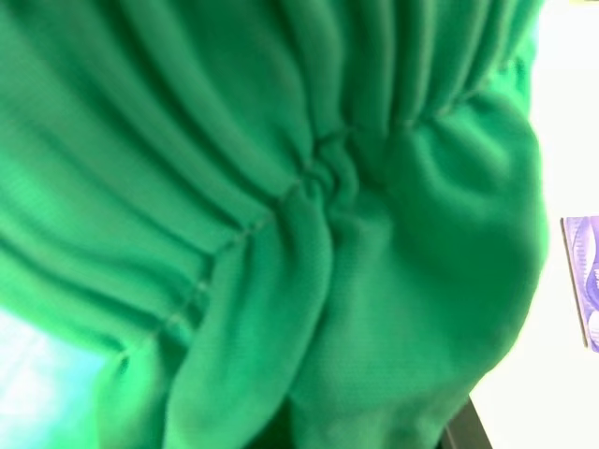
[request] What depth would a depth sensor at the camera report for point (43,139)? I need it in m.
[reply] around 0.094 meters
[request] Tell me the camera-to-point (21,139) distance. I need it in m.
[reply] around 0.092 meters
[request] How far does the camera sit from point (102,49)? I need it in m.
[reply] around 0.092 meters
